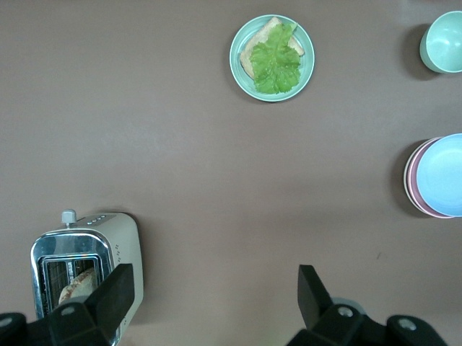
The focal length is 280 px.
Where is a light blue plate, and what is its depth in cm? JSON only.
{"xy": [440, 165], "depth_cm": 67.9}
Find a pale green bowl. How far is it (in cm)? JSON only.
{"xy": [442, 41], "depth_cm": 66.5}
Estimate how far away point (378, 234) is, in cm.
71.5
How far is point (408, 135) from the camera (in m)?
0.698
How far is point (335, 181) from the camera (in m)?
0.701
